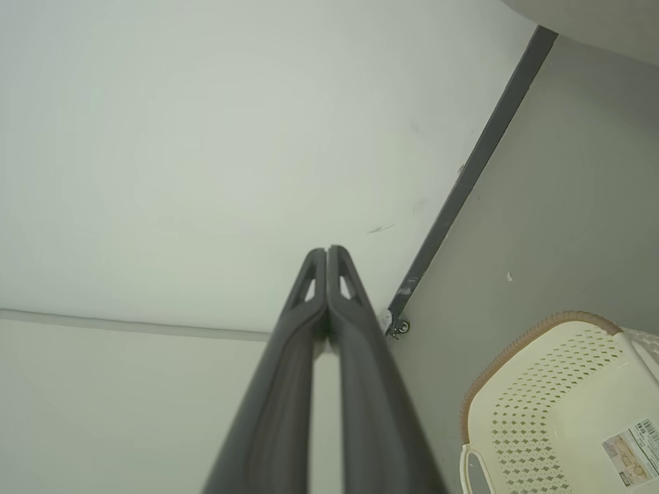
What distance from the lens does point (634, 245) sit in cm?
43.8

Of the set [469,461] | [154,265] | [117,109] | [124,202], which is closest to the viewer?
[469,461]

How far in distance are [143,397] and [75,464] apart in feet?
0.58

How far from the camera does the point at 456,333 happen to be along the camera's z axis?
757 millimetres

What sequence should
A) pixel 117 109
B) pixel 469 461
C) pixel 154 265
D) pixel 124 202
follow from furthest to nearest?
pixel 154 265 > pixel 124 202 > pixel 117 109 > pixel 469 461

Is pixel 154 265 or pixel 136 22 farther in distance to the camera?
pixel 154 265

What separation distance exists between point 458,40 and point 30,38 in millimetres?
674

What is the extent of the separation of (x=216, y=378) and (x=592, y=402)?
0.78m

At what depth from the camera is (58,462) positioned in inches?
25.07

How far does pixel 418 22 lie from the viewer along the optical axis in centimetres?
54.3

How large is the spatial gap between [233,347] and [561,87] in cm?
94.0

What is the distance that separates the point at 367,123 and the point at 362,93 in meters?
0.06

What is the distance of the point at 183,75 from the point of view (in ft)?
1.76

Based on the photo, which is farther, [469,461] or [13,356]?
[13,356]

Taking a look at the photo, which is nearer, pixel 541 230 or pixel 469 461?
pixel 469 461

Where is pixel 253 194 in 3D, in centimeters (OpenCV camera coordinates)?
(-16.0, -11.0, 70.3)

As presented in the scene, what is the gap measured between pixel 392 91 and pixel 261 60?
0.23 metres

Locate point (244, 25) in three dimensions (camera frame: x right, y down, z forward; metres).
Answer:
(-0.131, -0.341, 0.507)

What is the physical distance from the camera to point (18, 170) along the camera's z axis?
1.921 ft

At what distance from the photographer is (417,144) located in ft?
2.24

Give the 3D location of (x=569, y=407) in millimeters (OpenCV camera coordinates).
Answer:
(331, 222, 477)

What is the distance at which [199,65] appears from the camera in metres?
0.53

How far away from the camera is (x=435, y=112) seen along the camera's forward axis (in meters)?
0.65
